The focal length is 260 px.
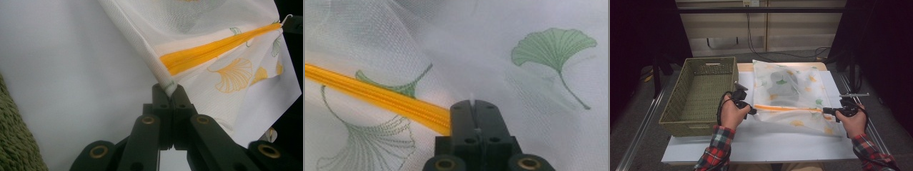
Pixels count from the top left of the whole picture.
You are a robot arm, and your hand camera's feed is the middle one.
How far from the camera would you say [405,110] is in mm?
129

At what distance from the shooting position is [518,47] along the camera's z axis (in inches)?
7.28

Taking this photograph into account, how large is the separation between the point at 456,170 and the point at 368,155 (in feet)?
0.271

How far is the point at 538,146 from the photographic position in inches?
5.84

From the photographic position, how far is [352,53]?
14.2 centimetres

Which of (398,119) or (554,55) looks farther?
(554,55)

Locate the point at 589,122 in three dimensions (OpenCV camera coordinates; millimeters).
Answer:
(75, 21, 148)

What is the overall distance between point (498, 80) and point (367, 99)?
8.5 centimetres

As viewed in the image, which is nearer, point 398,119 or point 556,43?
point 398,119

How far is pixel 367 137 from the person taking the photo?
0.444ft

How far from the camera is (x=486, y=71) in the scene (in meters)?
0.180

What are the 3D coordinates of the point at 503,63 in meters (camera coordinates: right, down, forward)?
(0.032, -0.015, 0.181)

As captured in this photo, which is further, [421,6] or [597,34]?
[421,6]

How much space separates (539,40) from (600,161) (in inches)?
3.43

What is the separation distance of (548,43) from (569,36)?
0.014m

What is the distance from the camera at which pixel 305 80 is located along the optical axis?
0.145 metres

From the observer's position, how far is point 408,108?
128 mm

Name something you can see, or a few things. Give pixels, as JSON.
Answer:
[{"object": "orange band", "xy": [315, 76]}]
